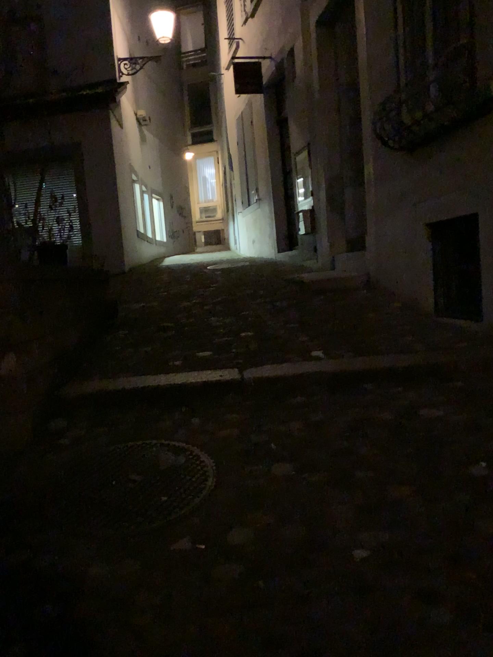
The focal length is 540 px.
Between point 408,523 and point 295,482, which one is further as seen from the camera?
point 295,482

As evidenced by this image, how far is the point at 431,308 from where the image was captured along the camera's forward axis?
4500 mm

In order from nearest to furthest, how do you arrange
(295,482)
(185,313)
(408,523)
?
(408,523) → (295,482) → (185,313)

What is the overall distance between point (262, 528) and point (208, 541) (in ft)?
0.65

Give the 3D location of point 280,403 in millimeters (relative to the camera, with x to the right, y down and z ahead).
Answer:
(187, 443, 2941)

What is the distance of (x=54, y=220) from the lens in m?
4.45

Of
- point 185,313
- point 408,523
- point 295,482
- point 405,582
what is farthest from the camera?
point 185,313

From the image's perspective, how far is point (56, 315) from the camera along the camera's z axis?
3186mm

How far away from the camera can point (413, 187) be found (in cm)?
439

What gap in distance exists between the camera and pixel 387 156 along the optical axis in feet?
15.5

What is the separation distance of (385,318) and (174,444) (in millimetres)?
2309

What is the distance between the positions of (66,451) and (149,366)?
1.01 m

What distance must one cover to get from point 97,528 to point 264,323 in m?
2.59

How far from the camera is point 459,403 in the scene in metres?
2.84

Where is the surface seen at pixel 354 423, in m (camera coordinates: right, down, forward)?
(0.54, 0.51, 2.69)

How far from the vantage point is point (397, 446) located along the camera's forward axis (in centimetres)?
247

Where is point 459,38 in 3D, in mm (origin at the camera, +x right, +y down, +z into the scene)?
(1359, -1794, 3439)

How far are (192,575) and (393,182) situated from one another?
3869 millimetres

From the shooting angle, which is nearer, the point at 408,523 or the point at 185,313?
the point at 408,523

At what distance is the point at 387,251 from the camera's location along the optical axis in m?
4.91

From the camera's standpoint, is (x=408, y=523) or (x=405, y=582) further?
(x=408, y=523)

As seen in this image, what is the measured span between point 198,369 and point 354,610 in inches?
78.7

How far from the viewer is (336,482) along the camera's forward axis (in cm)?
220
